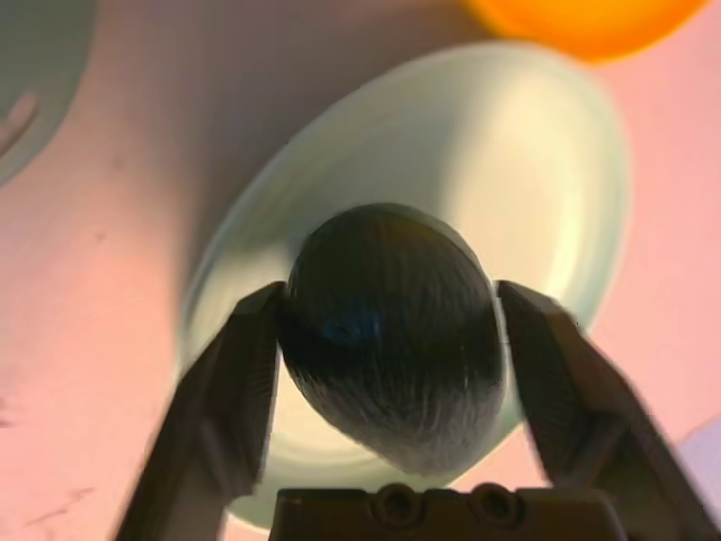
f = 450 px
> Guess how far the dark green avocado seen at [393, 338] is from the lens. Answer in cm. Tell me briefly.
The dark green avocado seen at [393, 338] is at a depth of 9.6 centimeters.
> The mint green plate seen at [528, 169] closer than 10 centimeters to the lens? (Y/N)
N.
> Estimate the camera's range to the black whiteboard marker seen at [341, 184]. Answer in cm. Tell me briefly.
I can't spot any black whiteboard marker.
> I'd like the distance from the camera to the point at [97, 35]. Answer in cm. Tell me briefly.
Seen from the camera, the point at [97, 35] lies at a depth of 9.0 centimeters.
